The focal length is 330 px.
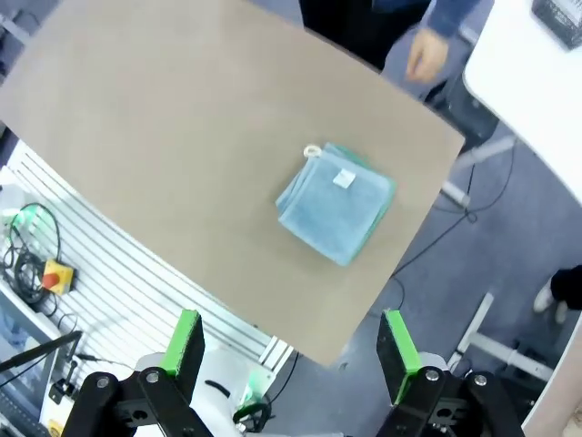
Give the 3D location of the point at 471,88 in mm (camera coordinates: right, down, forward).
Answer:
(456, -345, 703)

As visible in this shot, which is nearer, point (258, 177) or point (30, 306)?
point (258, 177)

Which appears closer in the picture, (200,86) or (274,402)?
(200,86)

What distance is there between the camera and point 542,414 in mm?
737

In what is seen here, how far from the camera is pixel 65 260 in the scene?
0.769 metres

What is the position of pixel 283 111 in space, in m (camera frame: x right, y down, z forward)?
(-0.019, -0.238, 0.668)

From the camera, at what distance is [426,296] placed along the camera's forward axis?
157.5cm

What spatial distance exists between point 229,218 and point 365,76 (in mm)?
434

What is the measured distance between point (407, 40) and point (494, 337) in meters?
1.781

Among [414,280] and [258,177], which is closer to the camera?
[258,177]

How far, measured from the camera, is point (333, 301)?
0.659 meters

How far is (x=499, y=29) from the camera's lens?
71.3 centimetres

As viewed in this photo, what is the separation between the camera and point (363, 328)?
5.127 feet

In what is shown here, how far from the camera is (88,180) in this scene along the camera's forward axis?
0.645 m

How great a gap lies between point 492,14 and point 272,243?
3.061 ft

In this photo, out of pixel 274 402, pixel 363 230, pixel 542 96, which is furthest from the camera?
pixel 274 402

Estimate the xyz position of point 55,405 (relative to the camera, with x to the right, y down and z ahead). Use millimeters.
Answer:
(-709, 541, 689)

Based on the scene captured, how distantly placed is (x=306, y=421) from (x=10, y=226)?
1595mm

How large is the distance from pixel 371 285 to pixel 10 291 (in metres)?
0.995

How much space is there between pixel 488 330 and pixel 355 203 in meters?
1.508

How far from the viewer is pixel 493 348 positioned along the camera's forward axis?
1.253 metres

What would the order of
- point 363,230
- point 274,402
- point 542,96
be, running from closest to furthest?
point 363,230
point 542,96
point 274,402

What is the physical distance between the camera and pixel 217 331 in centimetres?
77.8
